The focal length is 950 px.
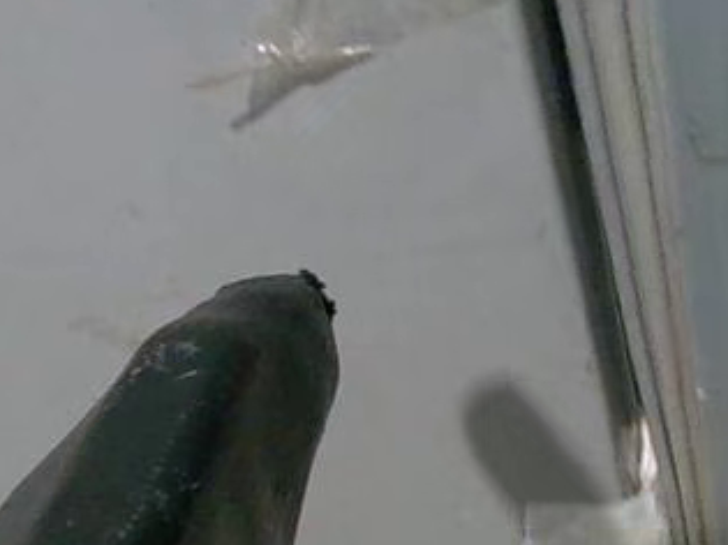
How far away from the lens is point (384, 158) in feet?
0.475

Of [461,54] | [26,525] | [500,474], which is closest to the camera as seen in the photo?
[26,525]

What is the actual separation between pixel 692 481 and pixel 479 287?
0.194 ft

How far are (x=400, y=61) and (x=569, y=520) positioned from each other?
105mm

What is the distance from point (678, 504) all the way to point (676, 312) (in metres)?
0.054

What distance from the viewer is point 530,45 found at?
126 mm

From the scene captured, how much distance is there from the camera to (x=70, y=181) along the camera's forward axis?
167 mm

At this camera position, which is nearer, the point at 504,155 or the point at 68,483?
the point at 68,483

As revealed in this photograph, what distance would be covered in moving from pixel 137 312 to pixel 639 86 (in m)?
0.105

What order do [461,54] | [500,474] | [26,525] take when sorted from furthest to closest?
1. [500,474]
2. [461,54]
3. [26,525]

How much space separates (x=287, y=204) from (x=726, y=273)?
7.1 centimetres

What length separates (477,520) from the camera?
0.645 feet

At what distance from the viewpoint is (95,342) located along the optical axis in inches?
7.56

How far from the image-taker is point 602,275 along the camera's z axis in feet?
0.482

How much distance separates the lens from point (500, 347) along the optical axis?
16.3 centimetres

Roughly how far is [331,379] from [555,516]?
101 millimetres

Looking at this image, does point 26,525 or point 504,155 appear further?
point 504,155

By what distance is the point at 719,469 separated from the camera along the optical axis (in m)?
0.166

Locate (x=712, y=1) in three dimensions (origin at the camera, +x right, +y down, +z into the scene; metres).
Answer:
(0.043, -0.034, 0.111)

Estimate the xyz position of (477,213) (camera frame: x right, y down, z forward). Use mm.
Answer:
(18, -9, 146)

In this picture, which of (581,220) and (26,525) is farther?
(581,220)

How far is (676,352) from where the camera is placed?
149mm

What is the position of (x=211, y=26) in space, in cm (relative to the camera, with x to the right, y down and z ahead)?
(-2.2, -3.5, 14.0)
